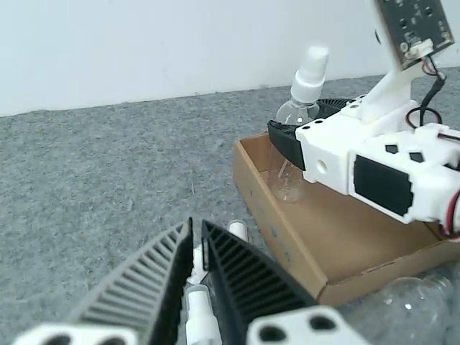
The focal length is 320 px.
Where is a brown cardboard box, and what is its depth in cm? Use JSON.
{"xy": [341, 247], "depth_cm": 28.0}
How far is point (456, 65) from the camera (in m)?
0.53
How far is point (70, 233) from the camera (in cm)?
27.8
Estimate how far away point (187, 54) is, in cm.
40.2
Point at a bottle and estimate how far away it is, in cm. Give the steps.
Pixel: (407, 313)
Opposite edges: (354, 310), (448, 310)
Span in the image = 448 − 354 = 94 px
Actual span ≈ 7.1 cm
Depth = focal length × actual span ÷ span in the image = 320 × 7.1 ÷ 94 = 24.2 cm
